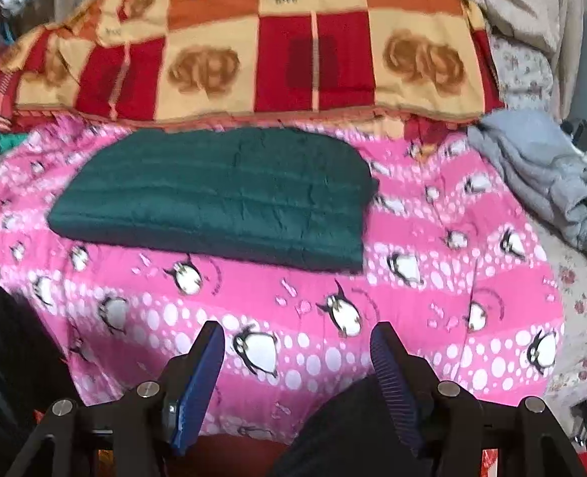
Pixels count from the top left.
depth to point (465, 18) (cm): 52.3
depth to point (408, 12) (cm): 55.8
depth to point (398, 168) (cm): 60.4
